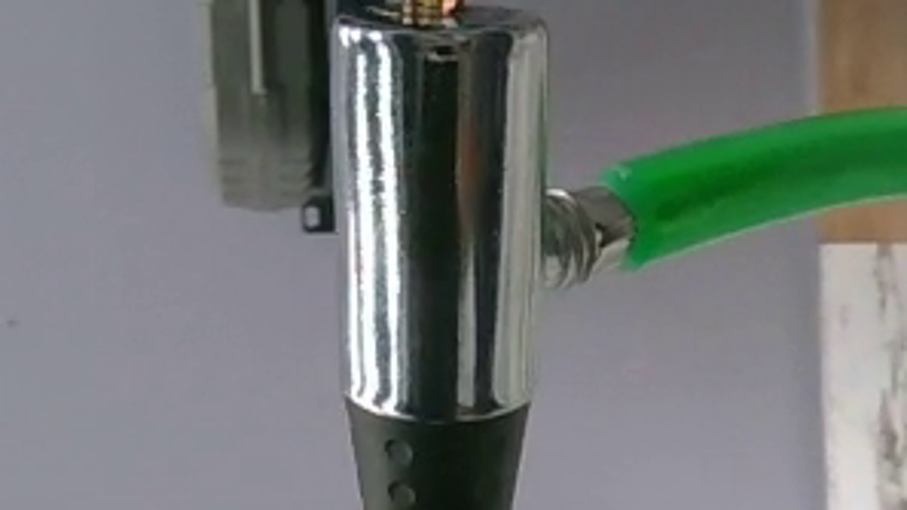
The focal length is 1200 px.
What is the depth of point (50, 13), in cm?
68.8
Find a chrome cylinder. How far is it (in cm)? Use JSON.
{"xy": [441, 99], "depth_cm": 11.3}
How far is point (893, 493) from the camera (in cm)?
67.7
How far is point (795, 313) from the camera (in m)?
0.772
